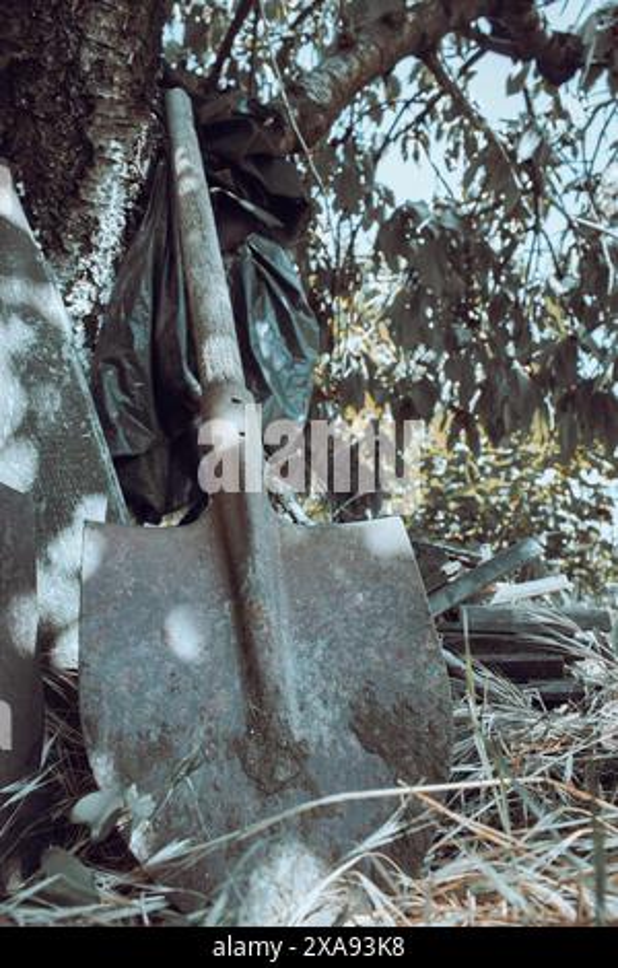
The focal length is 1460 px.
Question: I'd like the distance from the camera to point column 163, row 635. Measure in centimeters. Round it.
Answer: 143 centimeters.

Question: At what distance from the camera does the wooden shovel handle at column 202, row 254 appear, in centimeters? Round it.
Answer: 174 centimeters.

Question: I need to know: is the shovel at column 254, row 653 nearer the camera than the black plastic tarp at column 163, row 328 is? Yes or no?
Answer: Yes.

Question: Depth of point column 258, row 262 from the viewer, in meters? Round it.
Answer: 1.97 meters.

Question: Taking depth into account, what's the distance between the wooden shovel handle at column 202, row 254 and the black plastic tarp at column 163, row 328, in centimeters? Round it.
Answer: 13 centimeters.

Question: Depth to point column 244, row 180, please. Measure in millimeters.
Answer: 1998 millimeters.

